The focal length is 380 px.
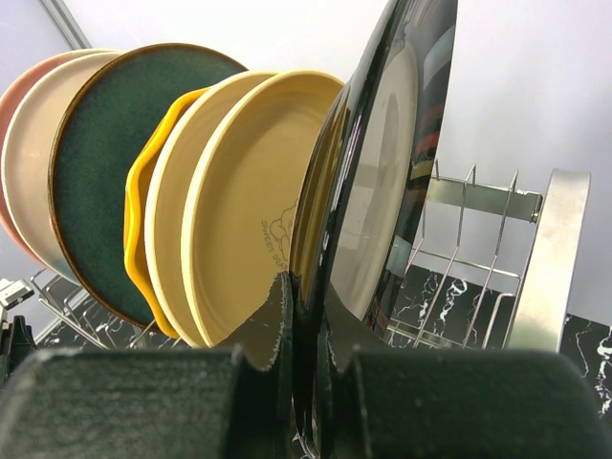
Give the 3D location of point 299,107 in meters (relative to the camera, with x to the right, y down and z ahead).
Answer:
(-0.006, -0.079, 0.233)

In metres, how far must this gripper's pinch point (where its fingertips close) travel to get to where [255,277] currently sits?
0.088

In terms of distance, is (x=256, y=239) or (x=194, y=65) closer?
(x=256, y=239)

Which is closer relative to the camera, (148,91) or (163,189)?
(163,189)

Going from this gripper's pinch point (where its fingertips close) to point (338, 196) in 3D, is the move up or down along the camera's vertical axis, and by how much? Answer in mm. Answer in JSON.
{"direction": "up", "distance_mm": 29}

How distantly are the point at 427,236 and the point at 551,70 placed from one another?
0.321 m

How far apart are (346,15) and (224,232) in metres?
0.357

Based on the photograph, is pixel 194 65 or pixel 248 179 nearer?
pixel 248 179

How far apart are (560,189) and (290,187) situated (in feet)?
0.532

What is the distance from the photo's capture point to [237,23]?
528 mm

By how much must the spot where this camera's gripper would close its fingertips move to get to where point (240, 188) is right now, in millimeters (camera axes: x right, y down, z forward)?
(-37, -44, 59)

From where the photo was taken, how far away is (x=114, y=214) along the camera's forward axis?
9.66 inches

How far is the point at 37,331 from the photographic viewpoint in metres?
0.824

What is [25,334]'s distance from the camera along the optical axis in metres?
0.516

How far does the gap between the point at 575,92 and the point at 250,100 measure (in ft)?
1.132

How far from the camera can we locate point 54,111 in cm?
27.2

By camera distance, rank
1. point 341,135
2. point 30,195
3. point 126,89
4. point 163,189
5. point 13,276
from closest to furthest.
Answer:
point 341,135, point 163,189, point 126,89, point 30,195, point 13,276

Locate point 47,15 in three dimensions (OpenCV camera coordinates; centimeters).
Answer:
(-51.5, -42.8, 72.8)

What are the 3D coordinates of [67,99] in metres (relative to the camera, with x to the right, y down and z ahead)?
(-0.182, -0.100, 0.278)

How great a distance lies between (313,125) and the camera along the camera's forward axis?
0.249 metres

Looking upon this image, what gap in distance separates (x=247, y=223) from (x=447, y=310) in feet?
1.675

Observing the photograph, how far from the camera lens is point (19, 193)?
0.857ft

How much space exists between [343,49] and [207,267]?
385 mm

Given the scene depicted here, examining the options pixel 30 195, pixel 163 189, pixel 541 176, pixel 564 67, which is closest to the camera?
pixel 163 189

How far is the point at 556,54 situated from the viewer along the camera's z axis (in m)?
0.351

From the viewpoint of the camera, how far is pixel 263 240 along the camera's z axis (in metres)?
0.236

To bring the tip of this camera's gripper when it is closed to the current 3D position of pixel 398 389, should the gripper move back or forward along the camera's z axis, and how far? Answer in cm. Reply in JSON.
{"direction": "back", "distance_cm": 11.4}
